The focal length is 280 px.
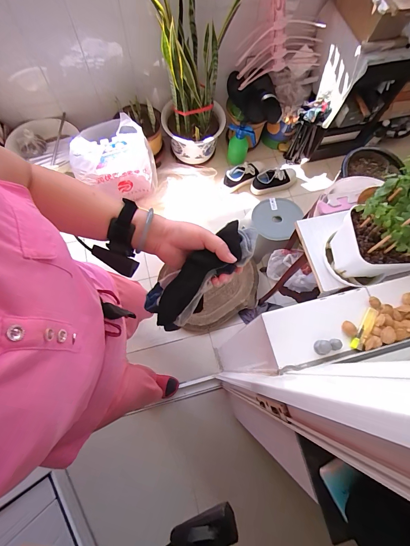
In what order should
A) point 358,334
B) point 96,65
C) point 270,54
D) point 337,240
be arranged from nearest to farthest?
point 358,334 → point 337,240 → point 270,54 → point 96,65

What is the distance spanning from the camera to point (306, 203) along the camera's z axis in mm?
1546

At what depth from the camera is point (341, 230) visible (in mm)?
650

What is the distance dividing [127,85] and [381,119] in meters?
1.32

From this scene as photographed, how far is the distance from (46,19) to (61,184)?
1.15m

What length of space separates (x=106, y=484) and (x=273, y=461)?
65.2 cm

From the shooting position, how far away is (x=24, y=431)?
0.745ft

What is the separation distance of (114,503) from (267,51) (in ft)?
6.45

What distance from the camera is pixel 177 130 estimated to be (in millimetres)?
1408

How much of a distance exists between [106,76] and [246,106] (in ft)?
2.45

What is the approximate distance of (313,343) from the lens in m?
0.47

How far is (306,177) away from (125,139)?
1004mm

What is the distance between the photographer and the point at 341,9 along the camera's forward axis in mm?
1150

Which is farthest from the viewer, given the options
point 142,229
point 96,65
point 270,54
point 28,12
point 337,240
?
point 96,65

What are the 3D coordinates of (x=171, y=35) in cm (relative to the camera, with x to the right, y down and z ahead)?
(-12.4, -87.0, 103.5)

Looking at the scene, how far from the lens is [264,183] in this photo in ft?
5.02

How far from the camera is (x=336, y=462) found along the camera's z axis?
395mm

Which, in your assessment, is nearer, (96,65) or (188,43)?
(188,43)

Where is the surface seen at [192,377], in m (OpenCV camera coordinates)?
(-0.058, 0.480, 1.289)

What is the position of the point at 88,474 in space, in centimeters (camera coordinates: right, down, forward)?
(-46.2, 80.0, 112.1)

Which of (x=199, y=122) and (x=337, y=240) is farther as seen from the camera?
(x=199, y=122)

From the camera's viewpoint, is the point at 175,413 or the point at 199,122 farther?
the point at 199,122

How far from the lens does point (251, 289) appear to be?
136.5 centimetres
